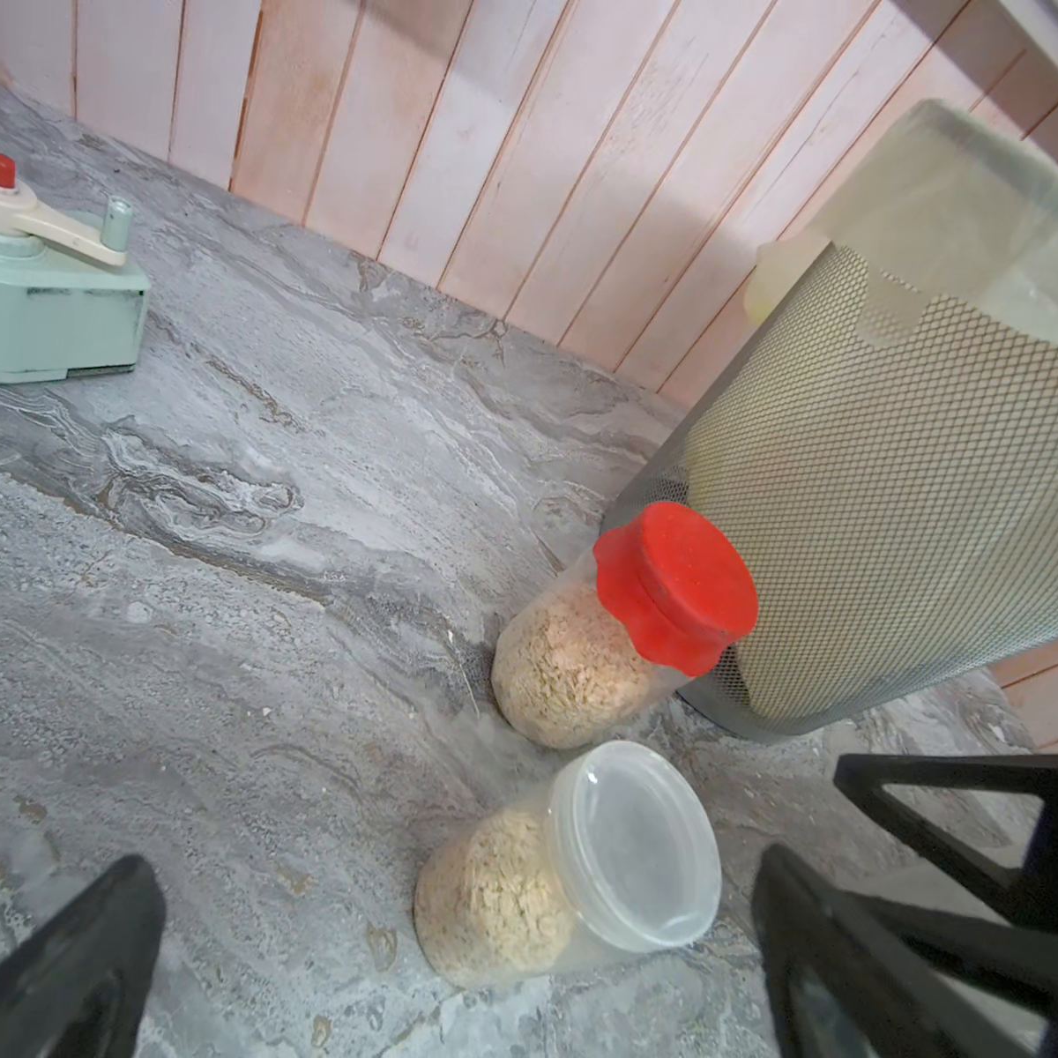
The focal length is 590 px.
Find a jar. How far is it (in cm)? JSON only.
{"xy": [636, 619], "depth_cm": 24.1}
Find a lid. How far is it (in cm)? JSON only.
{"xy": [677, 589], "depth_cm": 23.2}
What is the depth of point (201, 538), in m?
0.294
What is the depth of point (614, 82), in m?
0.489
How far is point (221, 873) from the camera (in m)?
0.223
